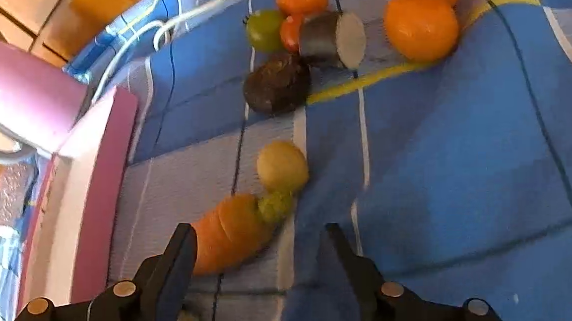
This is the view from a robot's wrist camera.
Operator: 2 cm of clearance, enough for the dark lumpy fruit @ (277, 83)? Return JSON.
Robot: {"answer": false}
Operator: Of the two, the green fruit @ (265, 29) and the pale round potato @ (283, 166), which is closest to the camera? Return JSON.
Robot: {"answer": "pale round potato"}
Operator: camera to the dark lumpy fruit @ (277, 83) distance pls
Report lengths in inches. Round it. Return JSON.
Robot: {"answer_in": 7}
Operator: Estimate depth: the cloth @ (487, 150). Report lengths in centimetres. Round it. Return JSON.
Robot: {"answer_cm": 10}
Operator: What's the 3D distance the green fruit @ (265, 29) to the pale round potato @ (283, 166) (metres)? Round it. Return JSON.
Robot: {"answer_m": 0.11}
